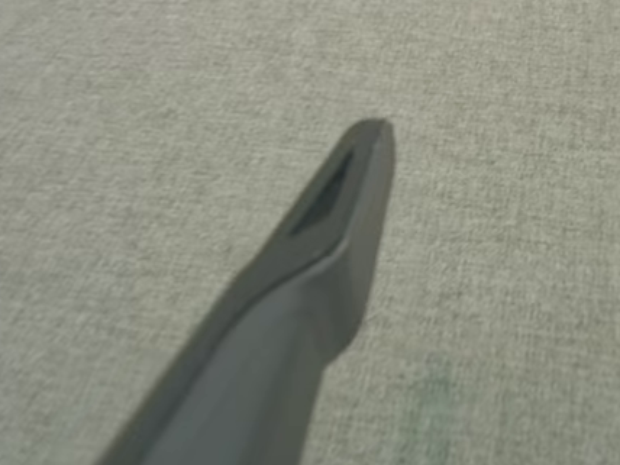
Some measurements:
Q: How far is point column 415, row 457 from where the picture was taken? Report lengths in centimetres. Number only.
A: 14.3
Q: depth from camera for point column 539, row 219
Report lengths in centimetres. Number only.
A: 16.0
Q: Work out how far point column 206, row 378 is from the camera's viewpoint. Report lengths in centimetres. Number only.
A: 7.3
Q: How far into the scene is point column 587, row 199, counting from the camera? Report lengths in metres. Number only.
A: 0.160
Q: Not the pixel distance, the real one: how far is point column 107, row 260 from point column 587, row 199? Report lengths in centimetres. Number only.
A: 11.2
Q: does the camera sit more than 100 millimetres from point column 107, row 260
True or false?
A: true
